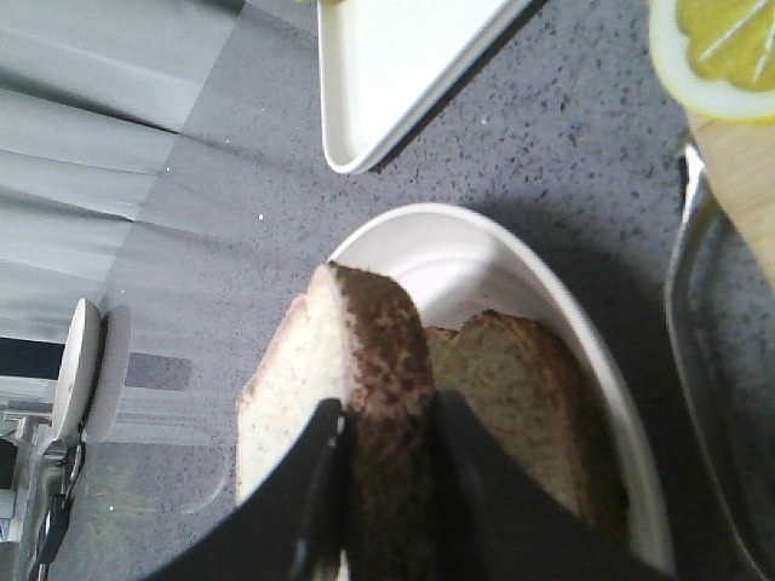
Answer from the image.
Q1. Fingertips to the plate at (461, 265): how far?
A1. 8.6 centimeters

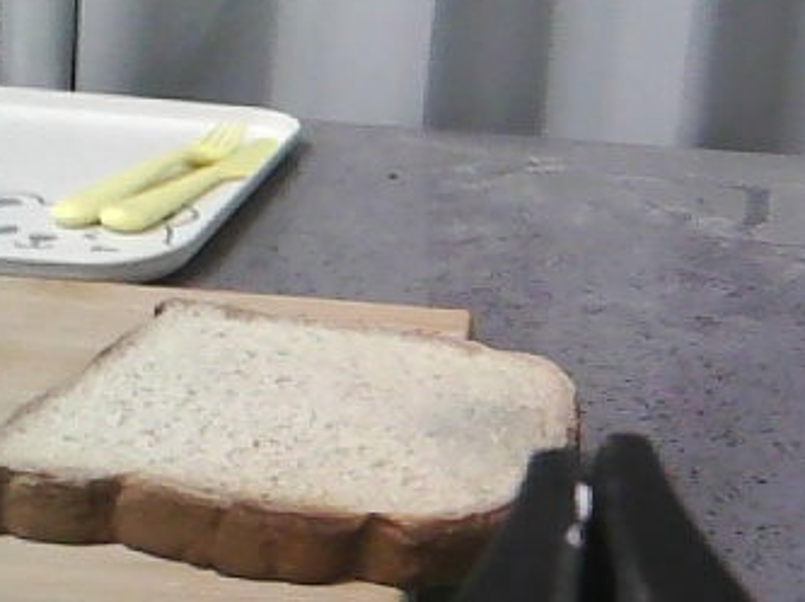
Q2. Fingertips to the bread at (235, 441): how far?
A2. 20.4 centimeters

